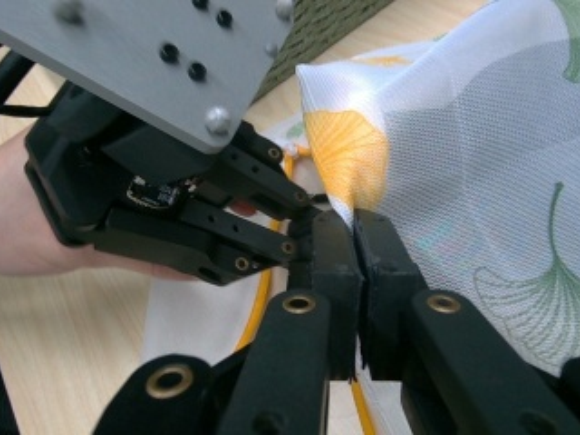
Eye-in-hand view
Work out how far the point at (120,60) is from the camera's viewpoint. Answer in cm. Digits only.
8.2
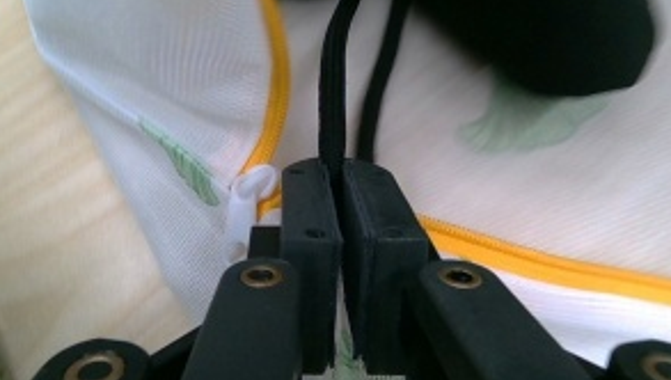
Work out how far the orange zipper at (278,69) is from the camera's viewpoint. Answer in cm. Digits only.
13.7
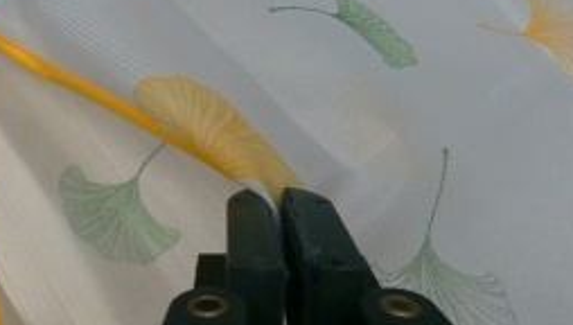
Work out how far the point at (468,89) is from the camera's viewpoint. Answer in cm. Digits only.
24.3
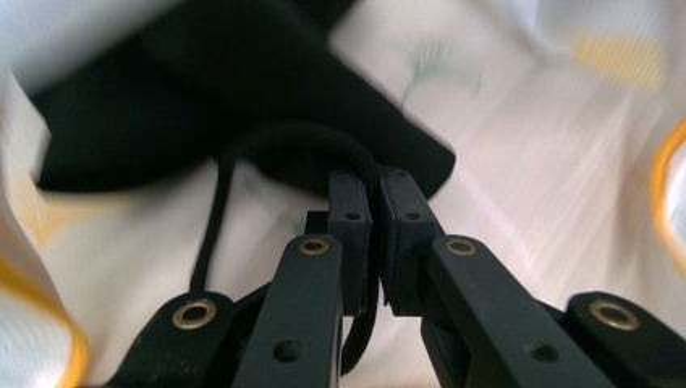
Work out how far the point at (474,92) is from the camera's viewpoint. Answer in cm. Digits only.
17.6
